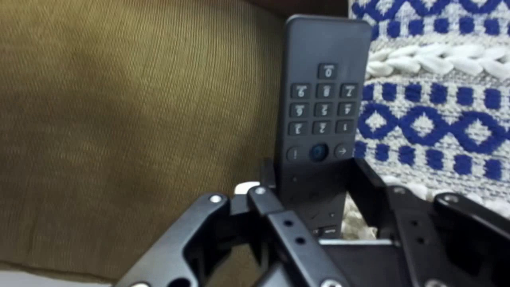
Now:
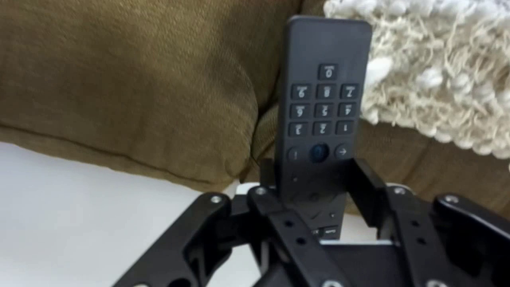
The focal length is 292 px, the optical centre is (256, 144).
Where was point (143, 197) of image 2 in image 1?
out of view
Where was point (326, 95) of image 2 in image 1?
moved
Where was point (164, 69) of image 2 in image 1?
hidden
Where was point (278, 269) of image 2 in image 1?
on the gripper
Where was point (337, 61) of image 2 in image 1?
moved
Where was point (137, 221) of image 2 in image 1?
out of view
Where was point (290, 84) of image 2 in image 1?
moved
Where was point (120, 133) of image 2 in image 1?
hidden
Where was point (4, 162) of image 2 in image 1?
out of view
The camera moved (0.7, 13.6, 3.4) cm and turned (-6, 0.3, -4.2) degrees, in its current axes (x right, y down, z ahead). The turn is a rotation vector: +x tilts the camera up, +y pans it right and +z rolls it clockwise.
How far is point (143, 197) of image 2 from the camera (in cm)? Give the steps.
Same point in image 1: out of view, so can't triangulate
Depth ≈ 49.0 cm
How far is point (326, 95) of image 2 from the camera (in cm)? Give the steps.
Same point in image 1: it moved, so can't triangulate
Depth ≈ 14.7 cm
